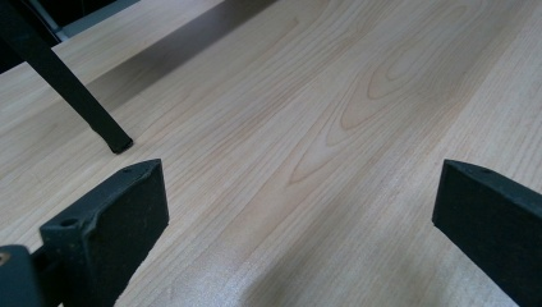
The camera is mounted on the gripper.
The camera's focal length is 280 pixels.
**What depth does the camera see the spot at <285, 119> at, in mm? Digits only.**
284

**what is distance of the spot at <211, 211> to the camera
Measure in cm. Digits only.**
23.1

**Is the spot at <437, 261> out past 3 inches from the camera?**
yes

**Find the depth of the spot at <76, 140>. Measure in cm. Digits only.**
35.4

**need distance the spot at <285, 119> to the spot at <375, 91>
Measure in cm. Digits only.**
9.5

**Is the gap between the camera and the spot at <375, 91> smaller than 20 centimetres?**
no

